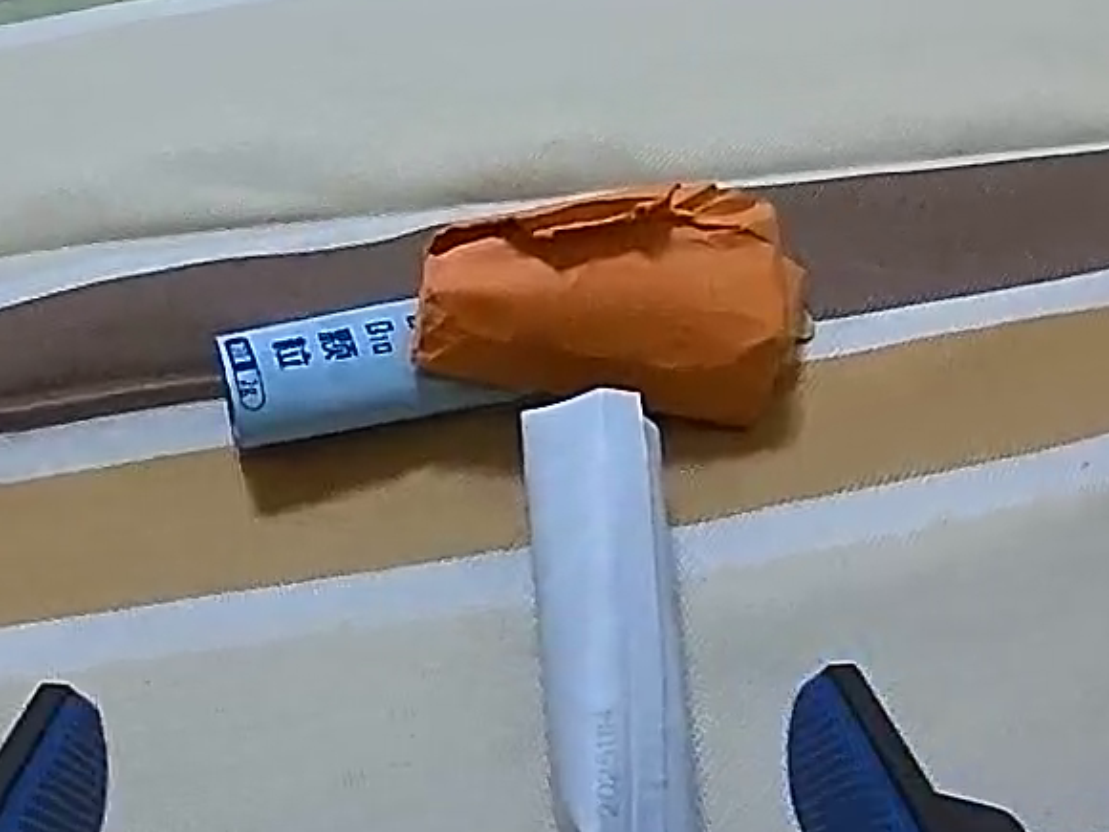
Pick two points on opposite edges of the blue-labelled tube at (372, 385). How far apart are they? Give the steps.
Actual size ≈ 1.7 cm
Edges: (358, 309), (380, 427)
Size in the image = sqrt((380 - 358)^2 + (427 - 309)^2) = 120 px
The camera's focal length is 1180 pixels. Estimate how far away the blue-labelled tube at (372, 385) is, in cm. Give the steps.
Depth = focal length * actual size / size in the image = 1180 * 1.7 / 120 = 16.7 cm
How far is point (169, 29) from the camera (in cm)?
23.1
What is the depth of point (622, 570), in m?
0.13
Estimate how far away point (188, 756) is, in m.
0.13
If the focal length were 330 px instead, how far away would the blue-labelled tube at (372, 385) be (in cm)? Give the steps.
Depth = focal length * actual size / size in the image = 330 * 1.7 / 120 = 4.7 cm
